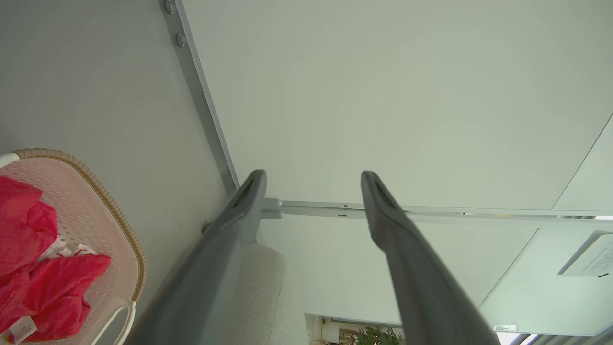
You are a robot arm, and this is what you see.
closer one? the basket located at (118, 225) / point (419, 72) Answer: It's the basket located at (118, 225).
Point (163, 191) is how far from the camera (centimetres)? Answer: Approximately 59.8 cm.
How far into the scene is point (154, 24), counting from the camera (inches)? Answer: Estimated at 21.5 in.
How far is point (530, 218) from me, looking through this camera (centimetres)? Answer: 75.6 cm, roughly.
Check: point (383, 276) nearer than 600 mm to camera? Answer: nope
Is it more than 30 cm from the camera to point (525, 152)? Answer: yep
